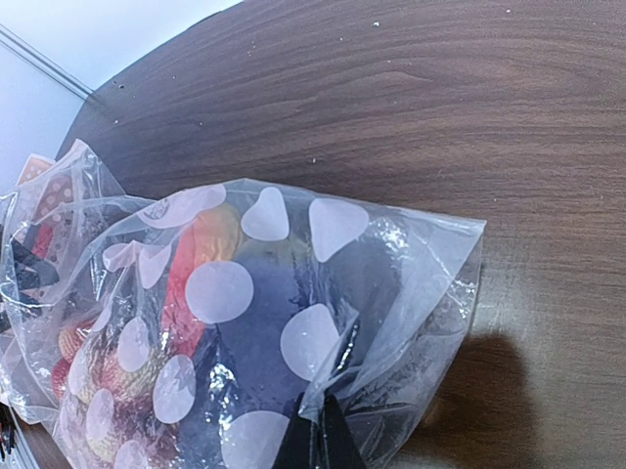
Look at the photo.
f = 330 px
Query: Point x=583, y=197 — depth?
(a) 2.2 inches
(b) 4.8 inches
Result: b
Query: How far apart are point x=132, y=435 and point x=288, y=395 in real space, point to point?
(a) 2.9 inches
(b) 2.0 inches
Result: a
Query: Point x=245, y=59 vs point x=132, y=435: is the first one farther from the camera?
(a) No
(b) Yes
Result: b
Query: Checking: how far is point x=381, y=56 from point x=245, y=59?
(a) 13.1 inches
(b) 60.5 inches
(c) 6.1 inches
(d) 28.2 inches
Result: c
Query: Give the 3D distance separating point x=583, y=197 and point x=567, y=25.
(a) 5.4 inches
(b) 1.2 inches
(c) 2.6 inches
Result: a
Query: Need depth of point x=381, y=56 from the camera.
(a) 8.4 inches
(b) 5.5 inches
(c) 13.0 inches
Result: a
